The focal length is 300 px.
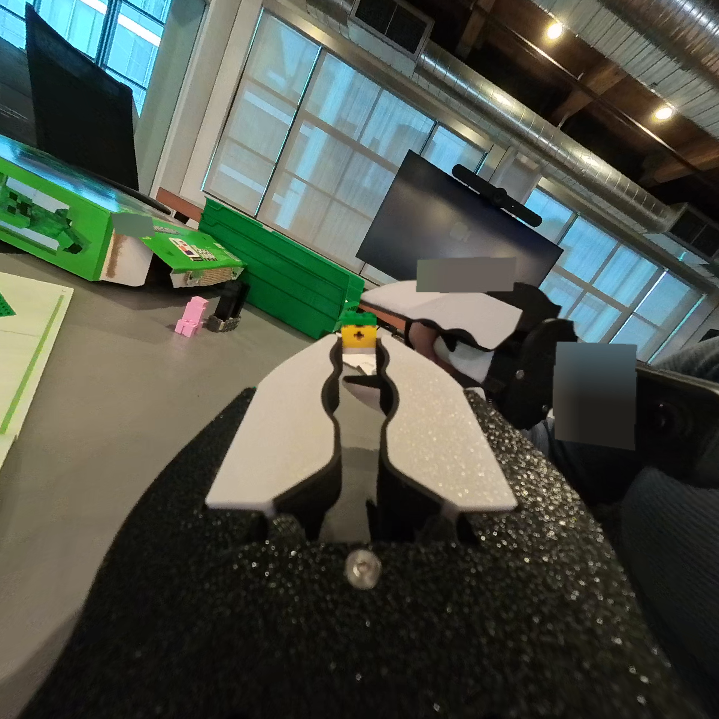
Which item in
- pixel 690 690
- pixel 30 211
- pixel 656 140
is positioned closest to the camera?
pixel 690 690

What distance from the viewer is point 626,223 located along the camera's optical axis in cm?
350.9

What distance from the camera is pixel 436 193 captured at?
2.62m

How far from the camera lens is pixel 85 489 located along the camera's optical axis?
0.448 feet

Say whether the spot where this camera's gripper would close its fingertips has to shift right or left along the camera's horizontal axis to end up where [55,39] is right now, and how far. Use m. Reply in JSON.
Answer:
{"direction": "left", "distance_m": 0.852}

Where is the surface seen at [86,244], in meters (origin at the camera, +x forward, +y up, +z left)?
(0.302, 0.115, 0.273)

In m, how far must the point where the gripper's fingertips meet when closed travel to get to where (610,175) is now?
4.44

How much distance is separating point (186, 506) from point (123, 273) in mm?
368

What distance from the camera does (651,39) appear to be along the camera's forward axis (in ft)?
5.81

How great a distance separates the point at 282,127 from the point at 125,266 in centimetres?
437.1

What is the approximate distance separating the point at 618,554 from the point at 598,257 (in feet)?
17.07

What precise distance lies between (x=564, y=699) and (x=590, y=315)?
548.0cm

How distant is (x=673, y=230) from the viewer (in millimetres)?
3284

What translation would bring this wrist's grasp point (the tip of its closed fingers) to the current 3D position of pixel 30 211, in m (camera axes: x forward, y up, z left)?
(0.147, 0.134, 0.317)

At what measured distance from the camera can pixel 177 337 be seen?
12.02 inches

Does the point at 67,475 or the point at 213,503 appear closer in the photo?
the point at 213,503

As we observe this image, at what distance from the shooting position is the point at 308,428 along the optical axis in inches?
3.17

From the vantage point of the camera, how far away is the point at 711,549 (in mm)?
176

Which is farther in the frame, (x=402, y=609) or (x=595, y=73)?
(x=595, y=73)

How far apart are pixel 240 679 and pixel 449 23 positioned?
4545mm

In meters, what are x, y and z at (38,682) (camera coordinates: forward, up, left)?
(0.086, -0.092, 0.091)

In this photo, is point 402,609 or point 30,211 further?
point 30,211

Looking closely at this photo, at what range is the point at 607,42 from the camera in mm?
1899

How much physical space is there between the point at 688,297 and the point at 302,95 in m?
5.76

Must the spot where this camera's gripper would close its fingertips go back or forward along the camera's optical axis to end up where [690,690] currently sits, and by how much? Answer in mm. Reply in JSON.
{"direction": "forward", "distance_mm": 22}

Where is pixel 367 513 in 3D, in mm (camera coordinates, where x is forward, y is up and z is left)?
(211, -108, -6)

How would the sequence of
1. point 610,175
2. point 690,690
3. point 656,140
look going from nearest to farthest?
point 690,690, point 656,140, point 610,175
